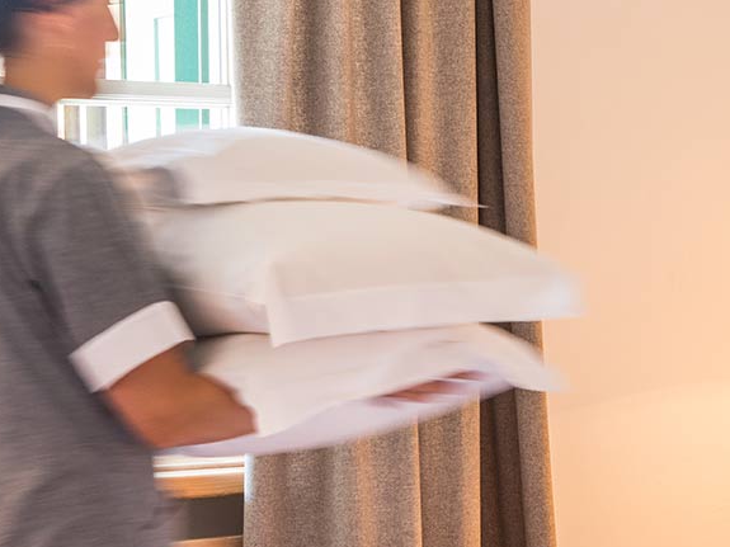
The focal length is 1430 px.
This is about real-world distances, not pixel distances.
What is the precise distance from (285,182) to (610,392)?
174cm

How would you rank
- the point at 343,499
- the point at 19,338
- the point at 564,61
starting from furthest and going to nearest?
the point at 564,61 → the point at 343,499 → the point at 19,338

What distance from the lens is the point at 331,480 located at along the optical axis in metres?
2.39

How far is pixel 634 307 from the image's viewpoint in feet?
9.42

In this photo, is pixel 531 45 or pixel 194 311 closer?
pixel 194 311

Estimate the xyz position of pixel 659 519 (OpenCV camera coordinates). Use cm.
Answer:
(61, 51, 289)

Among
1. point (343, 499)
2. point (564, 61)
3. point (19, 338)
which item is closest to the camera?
point (19, 338)

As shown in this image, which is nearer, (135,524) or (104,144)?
(135,524)

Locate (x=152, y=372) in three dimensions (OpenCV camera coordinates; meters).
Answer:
(-0.15, 0.07, 1.07)

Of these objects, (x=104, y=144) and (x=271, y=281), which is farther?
(x=104, y=144)

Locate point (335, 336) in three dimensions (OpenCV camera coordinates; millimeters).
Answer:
(-23, 51, 1161)

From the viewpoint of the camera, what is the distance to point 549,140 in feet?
9.14

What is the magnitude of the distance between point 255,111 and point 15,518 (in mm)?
1413

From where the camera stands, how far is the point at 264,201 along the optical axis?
120cm

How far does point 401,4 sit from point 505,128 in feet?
0.93

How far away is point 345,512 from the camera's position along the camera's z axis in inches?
93.3

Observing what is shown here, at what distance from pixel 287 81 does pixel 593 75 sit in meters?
0.73

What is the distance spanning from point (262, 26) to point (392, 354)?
4.45ft

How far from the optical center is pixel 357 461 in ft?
7.77

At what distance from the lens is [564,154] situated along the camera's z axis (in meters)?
2.80

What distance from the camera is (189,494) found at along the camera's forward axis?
2.43m

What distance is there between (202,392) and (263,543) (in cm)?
132

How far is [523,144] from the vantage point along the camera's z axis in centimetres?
256
